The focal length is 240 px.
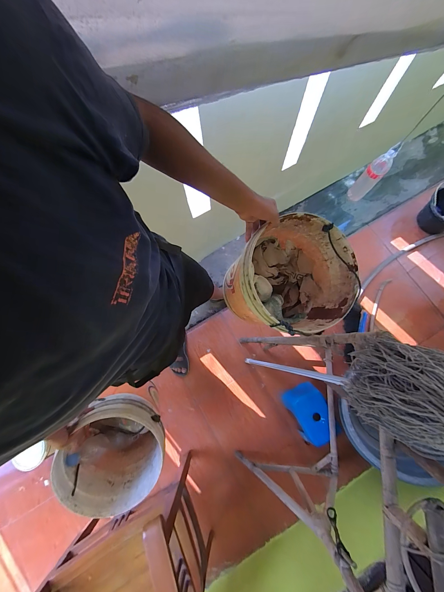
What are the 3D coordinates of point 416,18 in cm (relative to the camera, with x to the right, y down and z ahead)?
(35.1, -50.0, 42.7)

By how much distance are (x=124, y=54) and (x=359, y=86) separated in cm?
116.0

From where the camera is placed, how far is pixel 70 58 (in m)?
0.161

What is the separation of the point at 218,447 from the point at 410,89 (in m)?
2.213

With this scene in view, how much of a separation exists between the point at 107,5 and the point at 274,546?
5.908 feet

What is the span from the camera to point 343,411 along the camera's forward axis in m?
1.170

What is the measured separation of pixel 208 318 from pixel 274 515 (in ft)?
3.682

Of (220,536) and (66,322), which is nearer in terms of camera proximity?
(66,322)

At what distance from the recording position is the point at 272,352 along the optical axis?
142.9cm

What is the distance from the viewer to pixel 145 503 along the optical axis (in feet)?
3.324

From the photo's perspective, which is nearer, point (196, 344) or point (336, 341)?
point (336, 341)

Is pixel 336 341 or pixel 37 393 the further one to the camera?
pixel 336 341

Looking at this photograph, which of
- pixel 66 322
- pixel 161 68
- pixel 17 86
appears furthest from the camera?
pixel 161 68

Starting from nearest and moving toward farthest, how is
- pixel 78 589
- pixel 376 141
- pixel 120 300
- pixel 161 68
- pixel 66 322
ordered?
1. pixel 66 322
2. pixel 120 300
3. pixel 161 68
4. pixel 78 589
5. pixel 376 141

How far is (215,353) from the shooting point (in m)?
1.440

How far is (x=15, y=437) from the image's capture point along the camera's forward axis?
0.664 ft

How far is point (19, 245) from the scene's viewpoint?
0.488 ft

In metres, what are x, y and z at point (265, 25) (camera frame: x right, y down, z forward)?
(0.059, -0.367, 0.321)

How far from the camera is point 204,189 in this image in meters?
0.497

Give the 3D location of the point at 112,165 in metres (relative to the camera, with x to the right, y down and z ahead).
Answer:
(-0.099, -0.117, 0.213)

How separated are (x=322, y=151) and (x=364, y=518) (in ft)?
7.218

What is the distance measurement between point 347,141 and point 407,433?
1437 millimetres

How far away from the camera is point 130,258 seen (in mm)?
249
